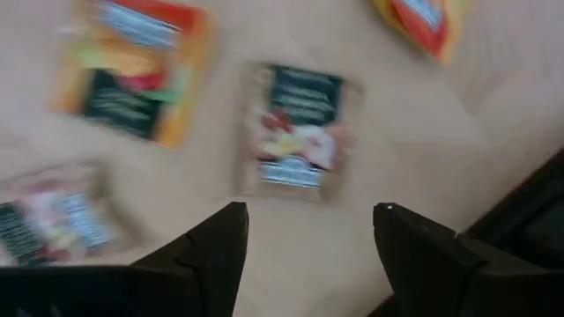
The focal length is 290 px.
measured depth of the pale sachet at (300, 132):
173 mm
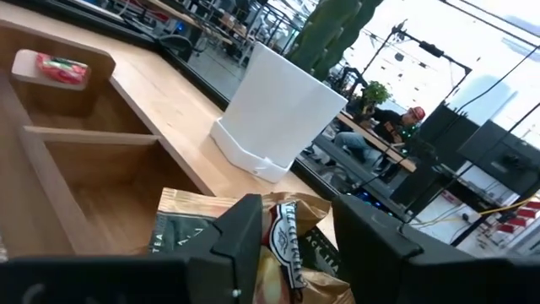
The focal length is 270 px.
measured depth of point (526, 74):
2595 mm
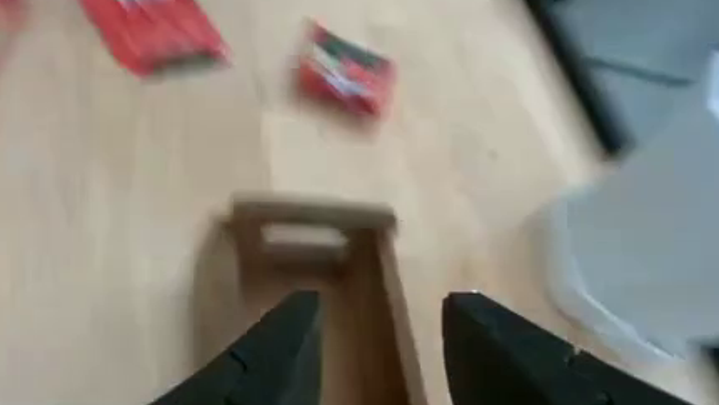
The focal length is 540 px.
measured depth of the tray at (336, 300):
255 mm
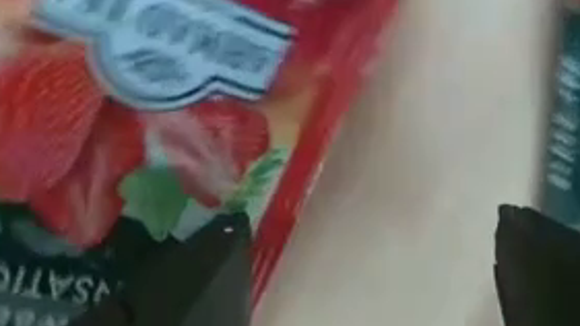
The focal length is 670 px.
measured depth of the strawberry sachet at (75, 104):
91 mm
